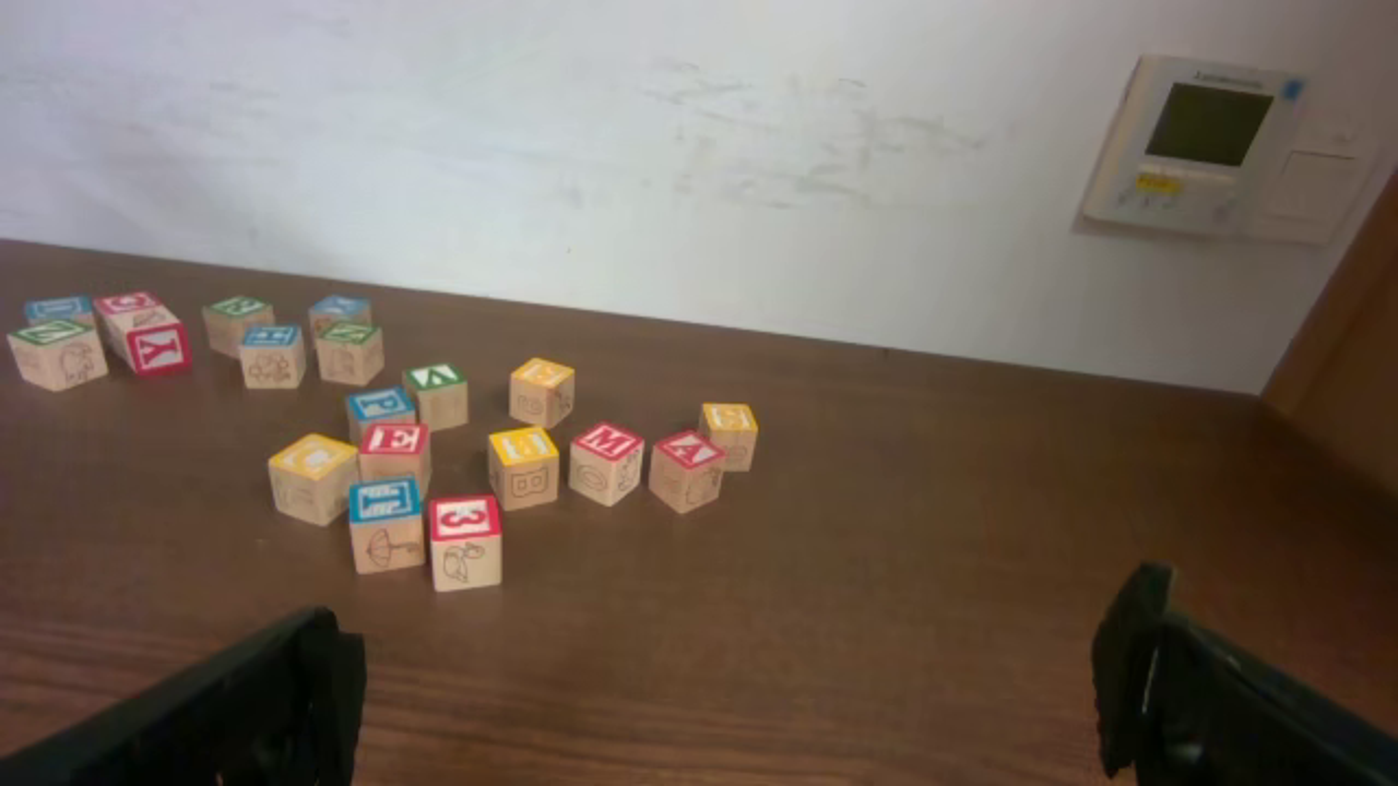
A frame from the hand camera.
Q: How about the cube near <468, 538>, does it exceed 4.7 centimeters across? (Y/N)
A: N
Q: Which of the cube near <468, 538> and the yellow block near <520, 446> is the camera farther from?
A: the yellow block
